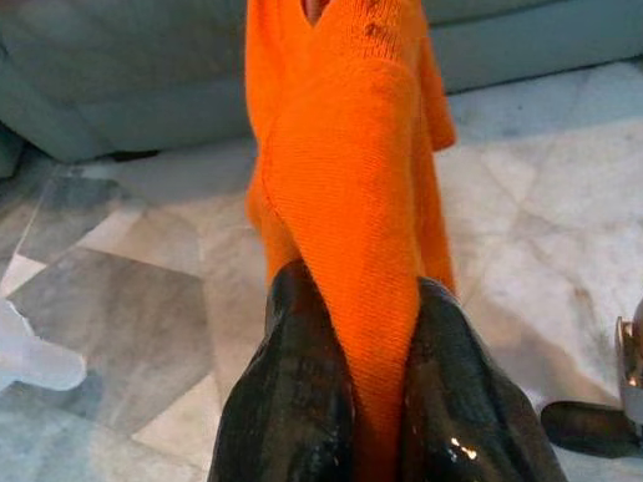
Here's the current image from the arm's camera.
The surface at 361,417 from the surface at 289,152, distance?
Somewhere around 42mm.

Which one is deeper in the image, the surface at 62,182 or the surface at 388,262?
The farther one is the surface at 62,182.

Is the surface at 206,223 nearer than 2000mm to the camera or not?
Yes.

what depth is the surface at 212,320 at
Depth: 880mm.

